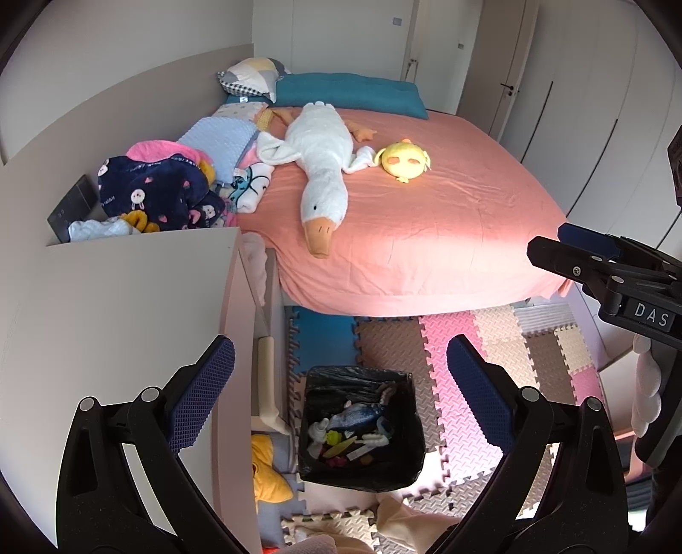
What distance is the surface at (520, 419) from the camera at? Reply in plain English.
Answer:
It's roughly 0.060 m from the lens.
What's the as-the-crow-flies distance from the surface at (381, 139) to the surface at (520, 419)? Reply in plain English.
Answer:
Looks like 1.359 m.
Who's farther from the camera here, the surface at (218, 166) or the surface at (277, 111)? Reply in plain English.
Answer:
The surface at (277, 111) is further away.
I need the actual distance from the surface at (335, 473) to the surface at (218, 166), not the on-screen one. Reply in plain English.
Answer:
approx 0.978 m
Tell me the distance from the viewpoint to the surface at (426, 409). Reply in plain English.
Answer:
0.860 m from the camera.
